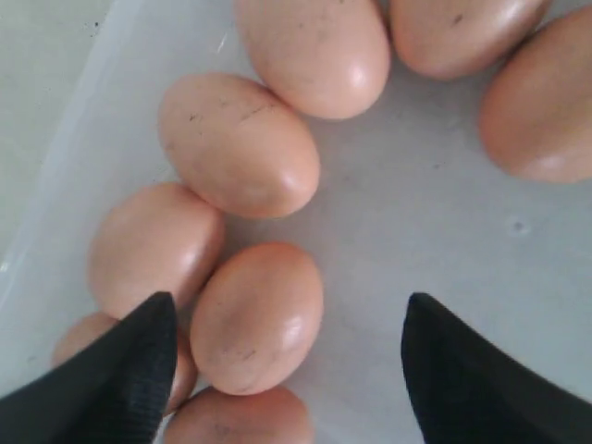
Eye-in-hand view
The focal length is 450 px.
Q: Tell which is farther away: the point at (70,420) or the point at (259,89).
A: point at (259,89)
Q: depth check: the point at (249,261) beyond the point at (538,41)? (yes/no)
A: Yes.
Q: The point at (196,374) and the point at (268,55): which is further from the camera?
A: point at (196,374)
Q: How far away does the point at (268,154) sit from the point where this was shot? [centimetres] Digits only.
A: 14.0
